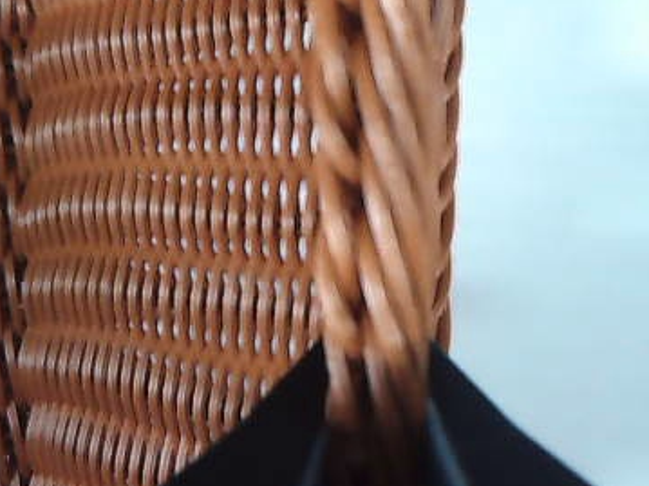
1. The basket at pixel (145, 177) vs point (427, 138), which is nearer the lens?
point (427, 138)
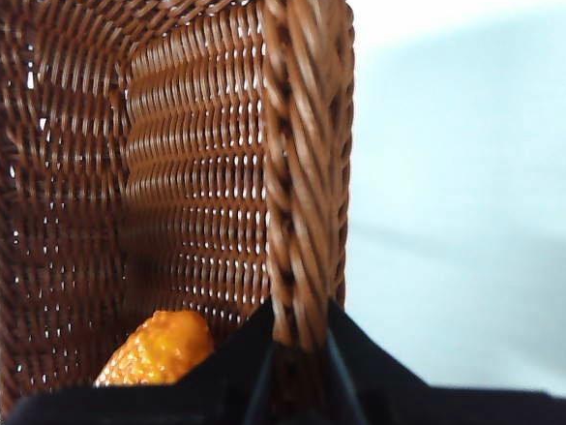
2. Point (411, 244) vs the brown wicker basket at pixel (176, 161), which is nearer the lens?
brown wicker basket at pixel (176, 161)
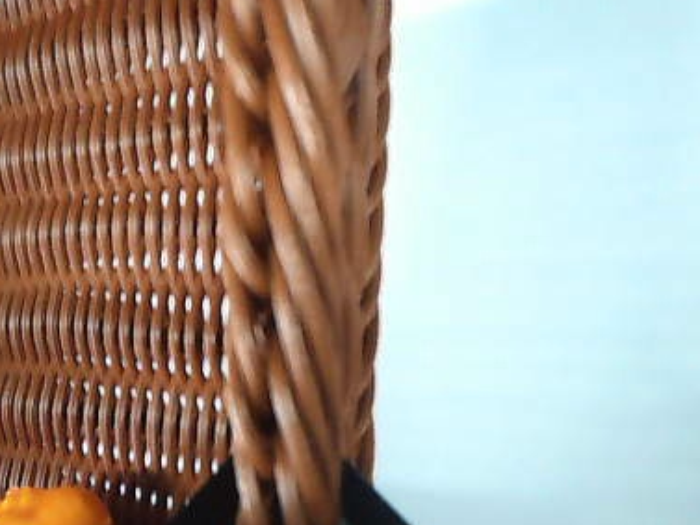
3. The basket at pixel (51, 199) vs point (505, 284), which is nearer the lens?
basket at pixel (51, 199)
